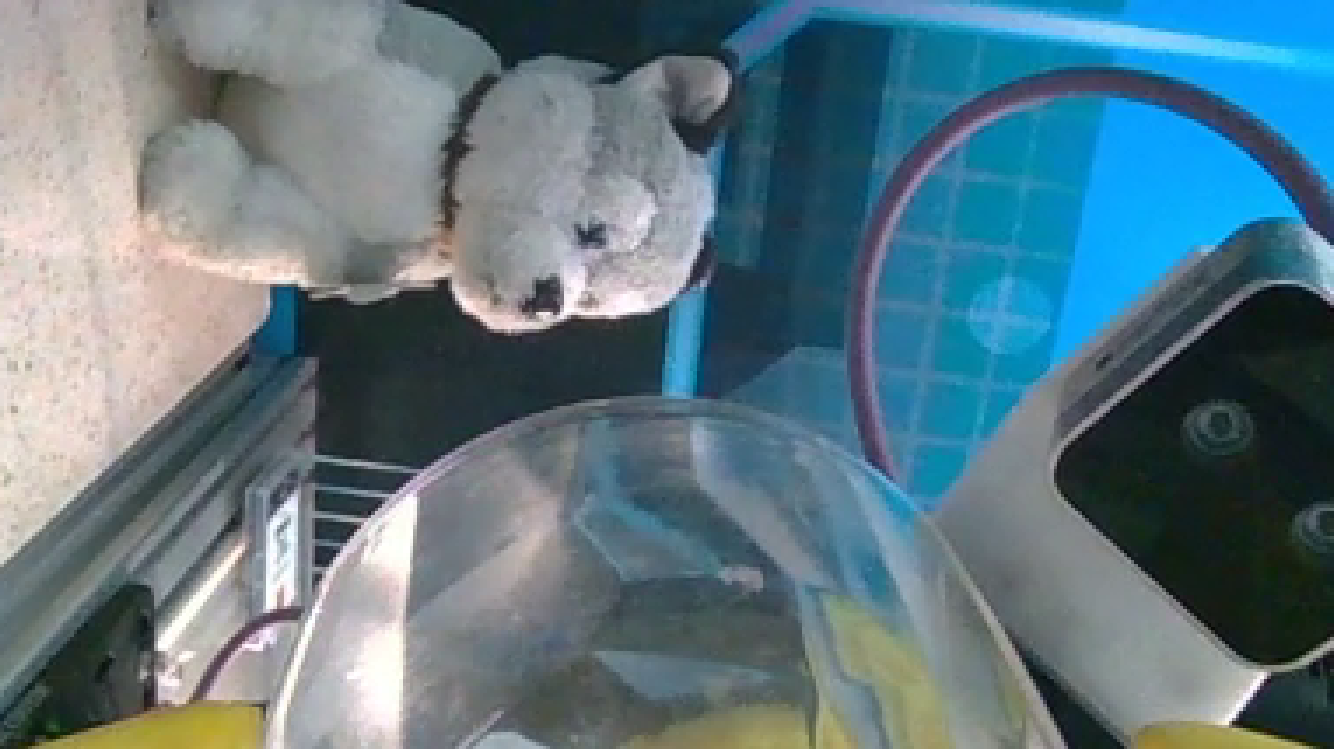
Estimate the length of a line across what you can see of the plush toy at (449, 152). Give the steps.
Physical size ≈ 20.6 cm
Endpoints: (218, 102), (711, 209)
Apparent size = √((711 - 218)² + (209 - 102)²) = 504 px
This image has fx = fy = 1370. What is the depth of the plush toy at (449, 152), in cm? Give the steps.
Distance = focal length · physical size / apparent size = 1370 · 20.6 / 504 = 56.0 cm
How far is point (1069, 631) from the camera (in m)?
0.185
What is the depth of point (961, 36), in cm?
68.2
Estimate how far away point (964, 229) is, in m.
0.715
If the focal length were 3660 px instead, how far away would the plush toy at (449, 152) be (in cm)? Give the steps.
Distance = focal length · physical size / apparent size = 3660 · 20.6 / 504 = 149.6 cm
